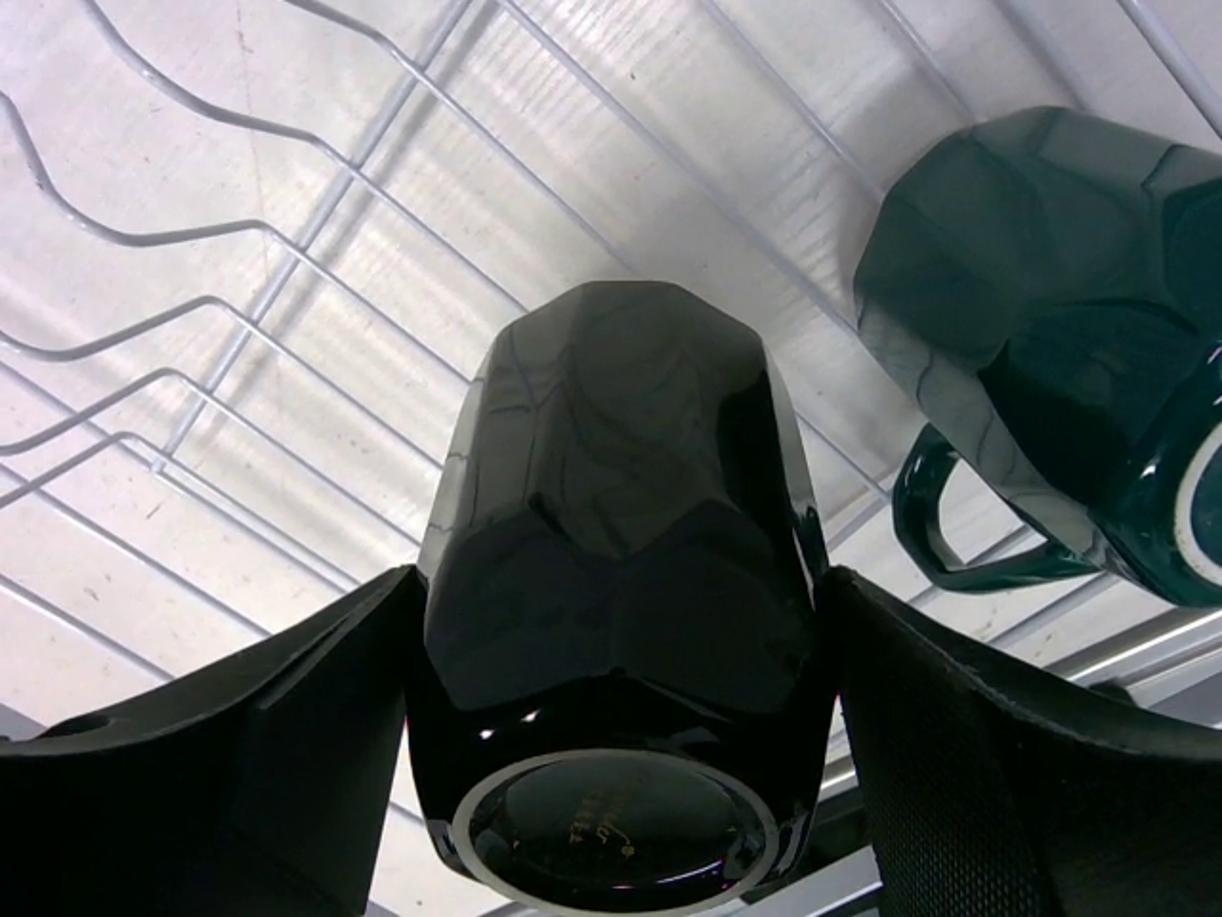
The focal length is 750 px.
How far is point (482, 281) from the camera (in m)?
0.238
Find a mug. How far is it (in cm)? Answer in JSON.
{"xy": [1037, 285], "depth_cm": 13.7}
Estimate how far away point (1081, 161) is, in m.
0.153
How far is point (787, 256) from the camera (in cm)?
22.5
